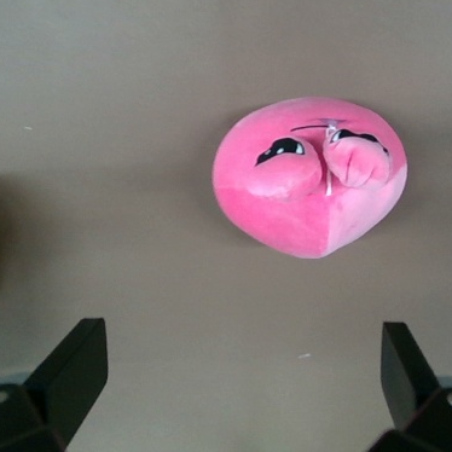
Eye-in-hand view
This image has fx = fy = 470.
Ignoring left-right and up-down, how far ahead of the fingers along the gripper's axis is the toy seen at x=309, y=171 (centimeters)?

18.2

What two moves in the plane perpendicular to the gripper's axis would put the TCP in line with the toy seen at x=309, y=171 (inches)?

right by 1.4, then up by 1.3

